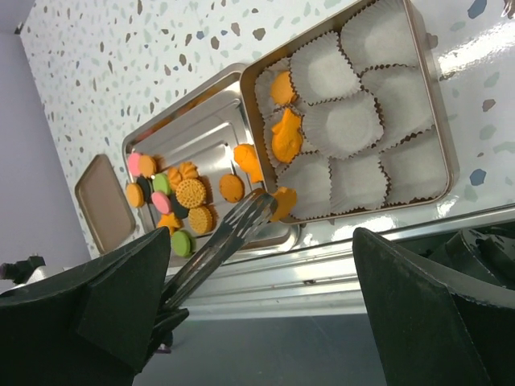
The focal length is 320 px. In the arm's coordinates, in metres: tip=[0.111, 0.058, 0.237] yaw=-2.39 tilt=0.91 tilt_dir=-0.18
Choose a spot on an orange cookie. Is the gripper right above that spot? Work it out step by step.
Orange cookie: pixel (190, 192)
Where the gripper would land: (387, 185)
Gap right in the image: about -0.300 m
Gap up in the image: about -0.041 m
Image right, in the arm's axes = (cos(yaw), sin(yaw)) = (cos(-2.39), sin(-2.39)) = (-0.731, -0.683)
Image up, in the arm's axes = (-sin(yaw), cos(yaw)) = (0.683, -0.731)
Move = gap right * image right + gap up * image up = -0.300 * (-0.731, -0.683) + (-0.041) * (0.683, -0.731) = (0.191, 0.235) m
Goal = tip + move = (0.111, 0.058) + (0.191, 0.235) = (0.302, 0.293) m
Length of the move = sqrt(0.191^2 + 0.235^2) = 0.303 m
Lined up (within 0.02 m)? 0.303 >= 0.02, so no
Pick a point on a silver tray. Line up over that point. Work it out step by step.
Silver tray: pixel (199, 130)
Where the gripper would land: (387, 185)
Gap right in the image: about -0.296 m
Gap up in the image: about 0.055 m
Image right, in the arm's axes = (cos(yaw), sin(yaw)) = (cos(-2.39), sin(-2.39)) = (-0.731, -0.683)
Image up, in the arm's axes = (-sin(yaw), cos(yaw)) = (0.683, -0.731)
Move = gap right * image right + gap up * image up = -0.296 * (-0.731, -0.683) + 0.055 * (0.683, -0.731) = (0.254, 0.162) m
Goal = tip + move = (0.111, 0.058) + (0.254, 0.162) = (0.365, 0.220) m
Length of the move = sqrt(0.254^2 + 0.162^2) = 0.301 m
Lined up before moving (within 0.02 m)? 0.301 >= 0.02, so no
